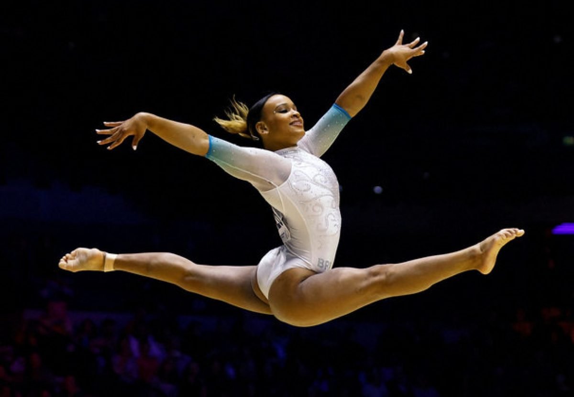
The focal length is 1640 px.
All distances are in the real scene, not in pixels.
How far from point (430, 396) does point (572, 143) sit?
3234mm

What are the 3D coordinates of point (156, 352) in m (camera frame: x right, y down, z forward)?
(-1.12, 1.32, 14.05)

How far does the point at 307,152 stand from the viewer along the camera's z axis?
8.41 metres

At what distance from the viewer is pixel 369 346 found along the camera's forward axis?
52.1ft

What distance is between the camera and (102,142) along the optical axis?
23.4 feet

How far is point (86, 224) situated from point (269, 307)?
8.60m

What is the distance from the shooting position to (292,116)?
830 cm

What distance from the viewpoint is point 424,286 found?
6.80 metres

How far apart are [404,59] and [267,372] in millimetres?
5958

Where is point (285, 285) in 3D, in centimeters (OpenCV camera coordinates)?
(-1, 40, 748)

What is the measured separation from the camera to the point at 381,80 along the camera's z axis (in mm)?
16266

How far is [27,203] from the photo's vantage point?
16.1m

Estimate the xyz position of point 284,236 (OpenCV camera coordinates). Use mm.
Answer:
(-13, 183, 7941)

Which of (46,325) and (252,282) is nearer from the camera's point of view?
(252,282)

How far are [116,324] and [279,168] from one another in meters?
7.70

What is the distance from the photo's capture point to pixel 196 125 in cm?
1570

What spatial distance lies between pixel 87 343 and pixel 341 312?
686 cm

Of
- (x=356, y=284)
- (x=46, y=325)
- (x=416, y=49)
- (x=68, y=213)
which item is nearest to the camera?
(x=356, y=284)

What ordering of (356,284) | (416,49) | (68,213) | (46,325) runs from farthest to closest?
(68,213) → (46,325) → (416,49) → (356,284)

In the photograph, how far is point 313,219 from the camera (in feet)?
25.3

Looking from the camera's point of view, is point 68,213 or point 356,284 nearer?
point 356,284

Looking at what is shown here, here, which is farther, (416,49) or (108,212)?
(108,212)

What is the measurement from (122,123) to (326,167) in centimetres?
131
